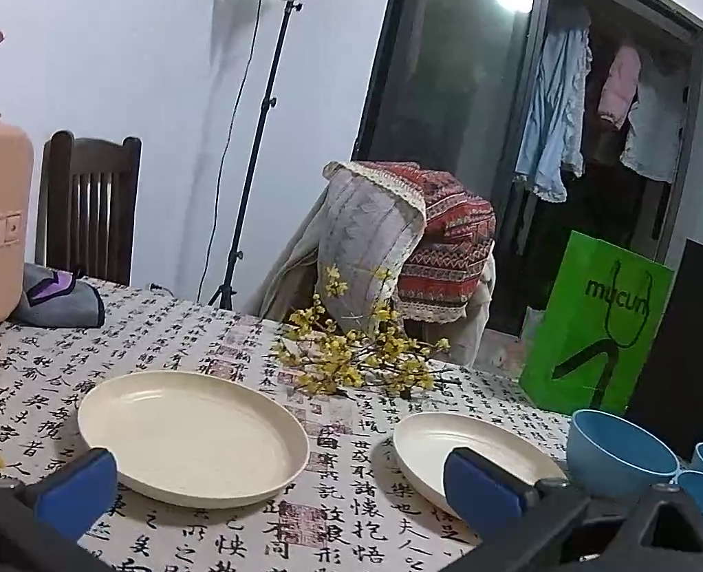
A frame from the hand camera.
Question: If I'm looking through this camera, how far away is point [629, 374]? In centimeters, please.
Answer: It's 76.9 cm away.

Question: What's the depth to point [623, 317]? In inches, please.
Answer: The depth is 29.2 in.

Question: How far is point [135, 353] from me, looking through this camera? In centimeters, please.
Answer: Somewhere near 58.0 cm.

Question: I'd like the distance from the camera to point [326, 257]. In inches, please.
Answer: 51.7 in, roughly.

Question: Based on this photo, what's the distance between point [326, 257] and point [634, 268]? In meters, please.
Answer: Around 0.779 m.

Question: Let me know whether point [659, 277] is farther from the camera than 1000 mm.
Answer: No

